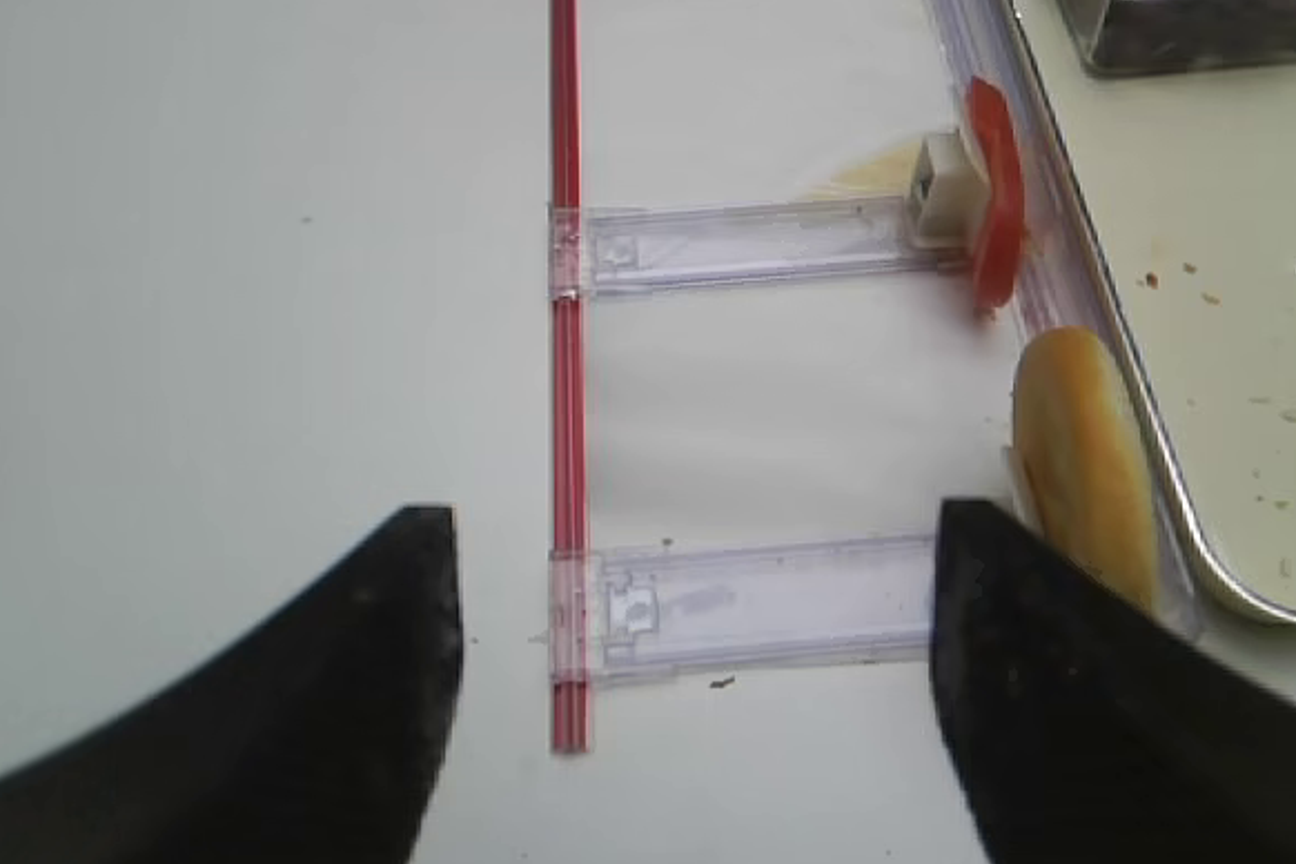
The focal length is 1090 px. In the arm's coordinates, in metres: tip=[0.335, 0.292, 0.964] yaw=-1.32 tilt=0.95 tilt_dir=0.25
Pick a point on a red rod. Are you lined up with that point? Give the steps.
Red rod: pixel (564, 288)
Where the gripper would land if lowered straight down: (694, 839)
Error right in the picture ≈ -0.040 m
Error up in the picture ≈ 0.160 m
Picture right, in the arm's axes = (cos(yaw), sin(yaw)) = (cos(-1.32), sin(-1.32)) = (0.248, -0.969)
Picture up, in the arm's axes = (-sin(yaw), cos(yaw)) = (0.969, 0.248)
Move = error right × picture right + error up × picture up = -0.040 × (0.248, -0.969) + 0.160 × (0.969, 0.248) = (0.145, 0.078) m
New position = tip + move = (0.335, 0.292) + (0.145, 0.078) = (0.480, 0.370) m
Length of the move = √(0.145² + 0.078²) = 0.165 m
Lined up (within 0.02 m)? 0.165 ≥ 0.02, so no
